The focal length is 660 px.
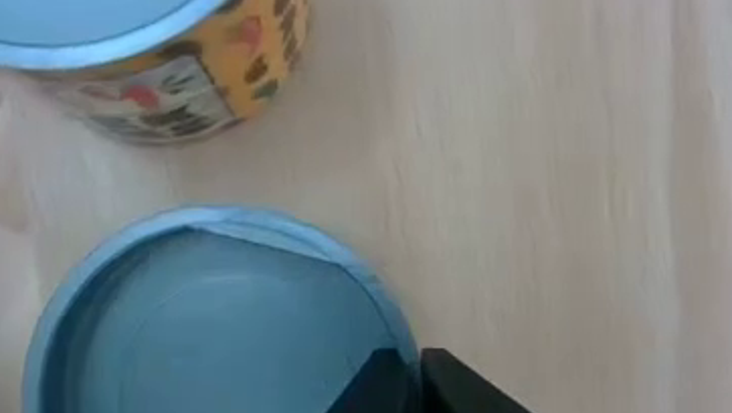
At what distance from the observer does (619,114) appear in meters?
0.147

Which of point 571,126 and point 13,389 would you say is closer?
point 571,126

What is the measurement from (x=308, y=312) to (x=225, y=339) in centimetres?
1.5

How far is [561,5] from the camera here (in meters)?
0.148

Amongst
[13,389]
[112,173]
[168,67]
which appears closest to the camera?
[168,67]

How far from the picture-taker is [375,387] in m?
0.088

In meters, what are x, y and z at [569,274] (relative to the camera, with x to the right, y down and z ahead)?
(0.044, 0.015, 0.144)

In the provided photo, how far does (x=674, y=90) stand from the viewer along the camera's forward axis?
0.487 ft

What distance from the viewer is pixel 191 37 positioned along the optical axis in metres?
0.087

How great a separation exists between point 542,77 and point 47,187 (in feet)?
0.356

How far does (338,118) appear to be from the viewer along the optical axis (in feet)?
0.466

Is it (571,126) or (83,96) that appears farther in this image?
(571,126)

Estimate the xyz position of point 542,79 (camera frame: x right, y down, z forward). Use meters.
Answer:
(0.038, -0.027, 0.146)

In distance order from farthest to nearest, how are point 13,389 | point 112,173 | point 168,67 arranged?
point 13,389 → point 112,173 → point 168,67

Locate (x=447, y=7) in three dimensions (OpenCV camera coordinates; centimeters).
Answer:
(1.8, -4.2, 14.6)

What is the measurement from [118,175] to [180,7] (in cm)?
6.4

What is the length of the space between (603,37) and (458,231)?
0.053 m

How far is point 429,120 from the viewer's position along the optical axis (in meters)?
0.144

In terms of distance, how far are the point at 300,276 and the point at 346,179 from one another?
0.116 ft

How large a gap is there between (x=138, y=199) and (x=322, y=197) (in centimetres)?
3.9

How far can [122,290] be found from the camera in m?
0.112

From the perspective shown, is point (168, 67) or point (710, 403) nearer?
point (168, 67)

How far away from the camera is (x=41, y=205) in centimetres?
13.7
